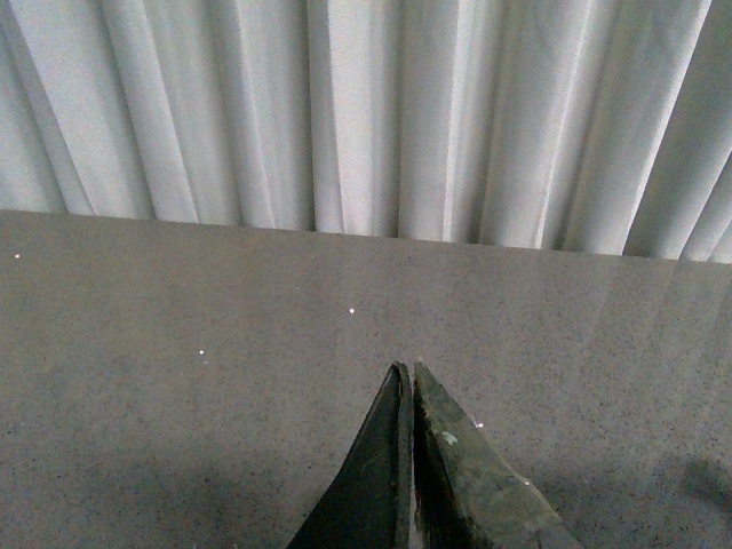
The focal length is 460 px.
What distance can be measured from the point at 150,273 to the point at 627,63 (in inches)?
25.74

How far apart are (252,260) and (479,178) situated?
0.352 meters

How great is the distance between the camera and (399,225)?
717mm

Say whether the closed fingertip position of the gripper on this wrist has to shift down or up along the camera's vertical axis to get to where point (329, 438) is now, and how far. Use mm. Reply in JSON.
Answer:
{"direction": "down", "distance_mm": 110}

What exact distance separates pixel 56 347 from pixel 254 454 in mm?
275

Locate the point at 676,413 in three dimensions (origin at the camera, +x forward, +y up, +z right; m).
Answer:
(0.399, -0.117, 0.274)

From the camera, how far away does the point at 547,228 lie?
2.255ft

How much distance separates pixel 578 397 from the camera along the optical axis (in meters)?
0.418

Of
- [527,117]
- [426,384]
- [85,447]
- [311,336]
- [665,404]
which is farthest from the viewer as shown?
[527,117]

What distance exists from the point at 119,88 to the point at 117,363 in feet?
1.393

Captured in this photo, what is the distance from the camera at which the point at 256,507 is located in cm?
32.8

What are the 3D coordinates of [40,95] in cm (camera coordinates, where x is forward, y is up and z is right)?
(65.6, 27.0, -47.2)

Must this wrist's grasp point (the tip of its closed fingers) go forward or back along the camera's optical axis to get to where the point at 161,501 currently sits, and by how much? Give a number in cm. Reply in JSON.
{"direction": "forward", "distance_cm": 23.0}

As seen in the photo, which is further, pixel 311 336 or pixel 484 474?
pixel 311 336

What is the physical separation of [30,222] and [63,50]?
0.999ft

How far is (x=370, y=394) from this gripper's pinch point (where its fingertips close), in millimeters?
333

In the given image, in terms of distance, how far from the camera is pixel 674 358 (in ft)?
1.517

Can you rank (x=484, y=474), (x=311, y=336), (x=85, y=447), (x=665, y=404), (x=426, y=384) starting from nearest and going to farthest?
1. (x=484, y=474)
2. (x=426, y=384)
3. (x=85, y=447)
4. (x=665, y=404)
5. (x=311, y=336)

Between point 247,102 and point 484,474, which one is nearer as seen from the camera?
point 484,474

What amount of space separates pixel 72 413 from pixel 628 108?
0.685 m

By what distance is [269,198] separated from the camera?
711mm

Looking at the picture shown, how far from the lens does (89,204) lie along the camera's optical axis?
76.1 centimetres

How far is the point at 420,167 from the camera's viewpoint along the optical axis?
640 mm

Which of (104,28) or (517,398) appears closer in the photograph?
(517,398)

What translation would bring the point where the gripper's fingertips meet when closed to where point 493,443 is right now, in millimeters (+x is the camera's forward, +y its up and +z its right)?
(274, -112, 97)

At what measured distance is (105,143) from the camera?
2.282ft

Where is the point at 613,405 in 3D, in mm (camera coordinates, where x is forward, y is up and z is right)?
(409, -112, 224)
